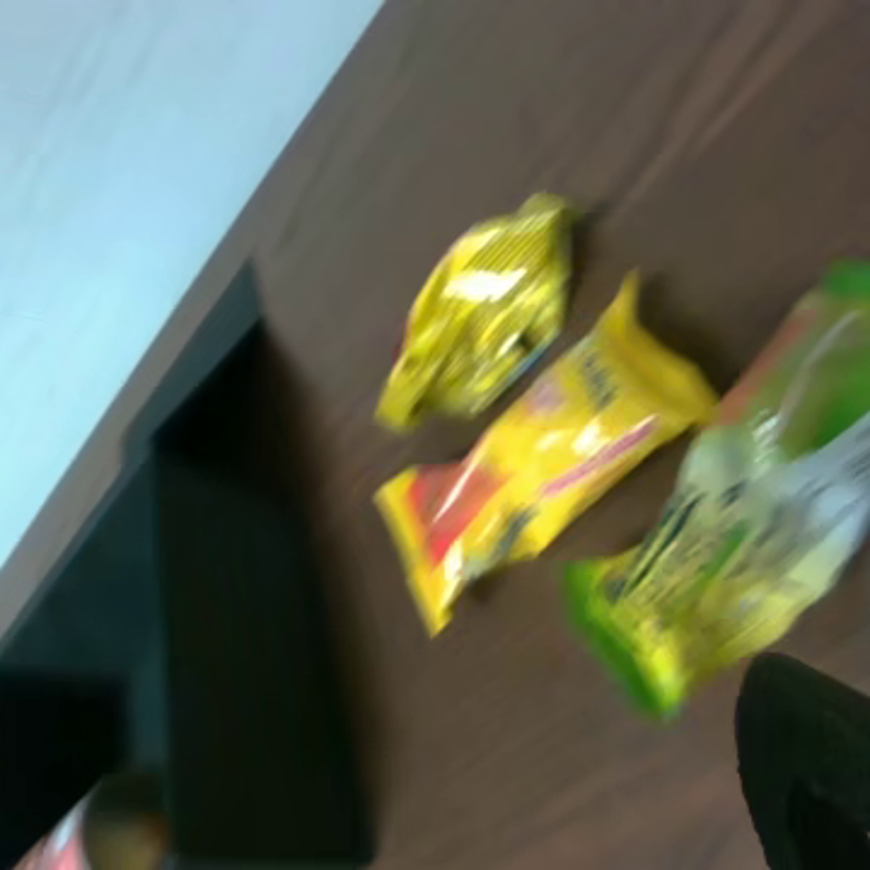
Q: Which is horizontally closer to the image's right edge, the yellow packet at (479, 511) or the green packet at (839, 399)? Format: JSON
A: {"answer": "the green packet"}
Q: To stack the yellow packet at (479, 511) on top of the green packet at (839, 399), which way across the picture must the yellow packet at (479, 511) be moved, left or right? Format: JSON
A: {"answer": "right"}
